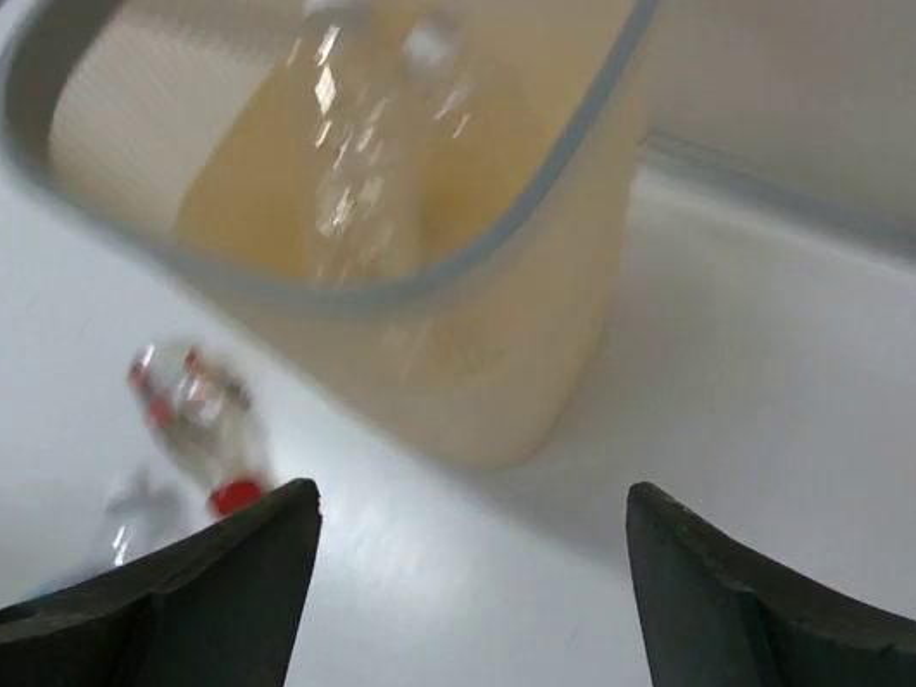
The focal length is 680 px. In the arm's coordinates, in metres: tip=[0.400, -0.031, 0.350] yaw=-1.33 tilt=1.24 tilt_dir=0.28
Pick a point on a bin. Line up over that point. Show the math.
Bin: pixel (114, 94)
Going straight down, the gripper lands at: (545, 613)
Gap right in the image: about -0.182 m
Gap up in the image: about 0.210 m
Image right, in the arm's axes = (cos(yaw), sin(yaw)) = (cos(-1.33), sin(-1.33)) = (0.238, -0.971)
Image up, in the arm's axes = (-sin(yaw), cos(yaw)) = (0.971, 0.238)
Move = gap right * image right + gap up * image up = -0.182 * (0.238, -0.971) + 0.210 * (0.971, 0.238) = (0.161, 0.227) m
New position = tip + move = (0.400, -0.031) + (0.161, 0.227) = (0.561, 0.196) m
Distance to move = sqrt(0.161^2 + 0.227^2) = 0.278 m
Lined up before the move (within 0.02 m)? 0.278 >= 0.02, so no
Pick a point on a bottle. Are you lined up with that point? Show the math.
Bottle: pixel (356, 130)
Going straight down, the gripper lands at: (545, 613)
Gap right in the image: about -0.093 m
Gap up in the image: about 0.248 m
Image right, in the arm's axes = (cos(yaw), sin(yaw)) = (cos(-1.33), sin(-1.33)) = (0.238, -0.971)
Image up, in the arm's axes = (-sin(yaw), cos(yaw)) = (0.971, 0.238)
Move = gap right * image right + gap up * image up = -0.093 * (0.238, -0.971) + 0.248 * (0.971, 0.238) = (0.219, 0.149) m
New position = tip + move = (0.400, -0.031) + (0.219, 0.149) = (0.619, 0.118) m
Distance to move = sqrt(0.219^2 + 0.149^2) = 0.265 m
Lined up (within 0.02 m)? 0.265 >= 0.02, so no
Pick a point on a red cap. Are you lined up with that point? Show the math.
Red cap: pixel (237, 492)
Going straight down, the gripper lands at: (545, 613)
Gap right in the image: about -0.216 m
Gap up in the image: about 0.080 m
Image right, in the arm's axes = (cos(yaw), sin(yaw)) = (cos(-1.33), sin(-1.33)) = (0.238, -0.971)
Image up, in the arm's axes = (-sin(yaw), cos(yaw)) = (0.971, 0.238)
Move = gap right * image right + gap up * image up = -0.216 * (0.238, -0.971) + 0.080 * (0.971, 0.238) = (0.026, 0.229) m
New position = tip + move = (0.400, -0.031) + (0.026, 0.229) = (0.426, 0.198) m
Distance to move = sqrt(0.026^2 + 0.229^2) = 0.230 m
Lined up (within 0.02 m)? 0.230 >= 0.02, so no
